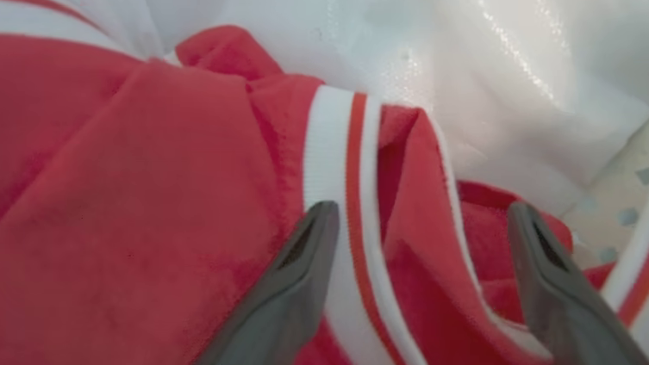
Find the distance between the spot at pixel 423,52 and the camera.
A: 10.1 inches
B: 4.9 inches
C: 20.9 inches
B
Depth estimate for the spot at pixel 270,8, please.
A: 16.0 inches
B: 9.2 inches
C: 5.3 inches
D: 27.7 inches
C
Estimate the distance between the camera and the spot at pixel 530,71.
A: 9.3 inches
B: 6.4 inches
C: 4.4 inches
D: 3.0 inches
C
